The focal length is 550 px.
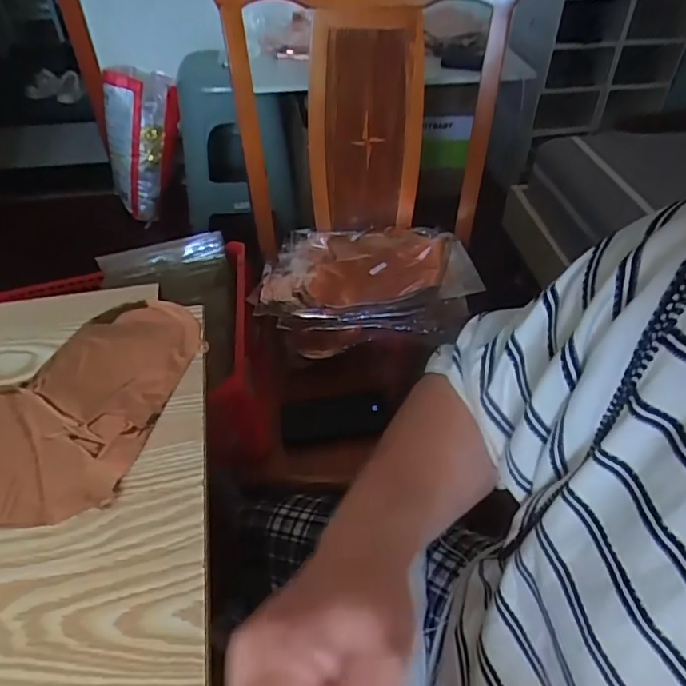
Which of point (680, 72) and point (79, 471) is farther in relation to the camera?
point (680, 72)

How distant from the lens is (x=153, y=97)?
2.118 meters

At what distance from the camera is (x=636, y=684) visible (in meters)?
0.236

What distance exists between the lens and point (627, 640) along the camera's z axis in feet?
0.785

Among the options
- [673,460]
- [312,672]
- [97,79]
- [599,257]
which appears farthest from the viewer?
[97,79]

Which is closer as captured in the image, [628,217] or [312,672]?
[312,672]

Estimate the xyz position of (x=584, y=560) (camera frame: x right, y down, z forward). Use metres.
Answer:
(0.119, 0.107, 0.271)

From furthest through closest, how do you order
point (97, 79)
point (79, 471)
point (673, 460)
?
1. point (97, 79)
2. point (79, 471)
3. point (673, 460)

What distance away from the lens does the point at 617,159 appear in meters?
1.625

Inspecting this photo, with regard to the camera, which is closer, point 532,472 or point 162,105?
point 532,472

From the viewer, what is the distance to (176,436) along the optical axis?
41.3 cm

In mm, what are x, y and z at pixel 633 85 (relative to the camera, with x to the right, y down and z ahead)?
(1253, -1108, 2360)

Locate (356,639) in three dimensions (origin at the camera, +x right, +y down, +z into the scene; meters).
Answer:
(0.005, 0.114, 0.210)

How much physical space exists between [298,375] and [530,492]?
581 millimetres

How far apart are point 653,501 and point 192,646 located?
0.254 metres

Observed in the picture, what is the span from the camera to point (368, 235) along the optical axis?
1.011m

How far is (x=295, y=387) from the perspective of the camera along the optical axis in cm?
88.7

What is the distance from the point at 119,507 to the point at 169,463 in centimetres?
4.3

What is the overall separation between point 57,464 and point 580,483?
34.8 centimetres

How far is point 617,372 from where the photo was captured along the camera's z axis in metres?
0.252

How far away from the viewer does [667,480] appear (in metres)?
0.233

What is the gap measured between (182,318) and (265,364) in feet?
1.212

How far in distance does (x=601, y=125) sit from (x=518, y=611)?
2.527 meters
